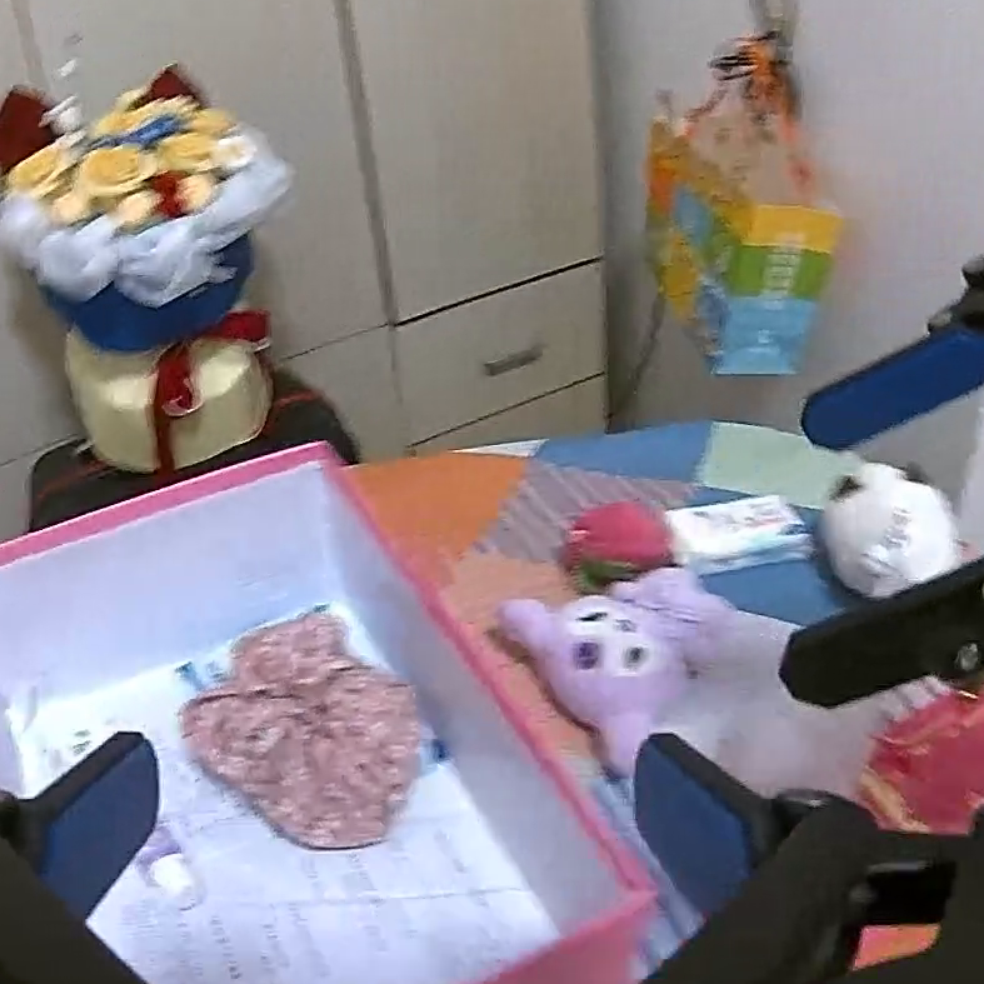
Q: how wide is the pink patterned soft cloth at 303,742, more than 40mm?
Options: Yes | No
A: Yes
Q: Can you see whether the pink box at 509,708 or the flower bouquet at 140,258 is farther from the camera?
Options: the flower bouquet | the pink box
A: the flower bouquet
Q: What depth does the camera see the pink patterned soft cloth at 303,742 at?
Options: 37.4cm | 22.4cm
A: 37.4cm
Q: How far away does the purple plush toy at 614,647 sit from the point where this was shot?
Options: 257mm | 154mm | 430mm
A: 430mm
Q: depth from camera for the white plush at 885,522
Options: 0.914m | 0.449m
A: 0.449m
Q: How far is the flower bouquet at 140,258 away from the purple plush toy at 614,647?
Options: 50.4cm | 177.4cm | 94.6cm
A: 50.4cm
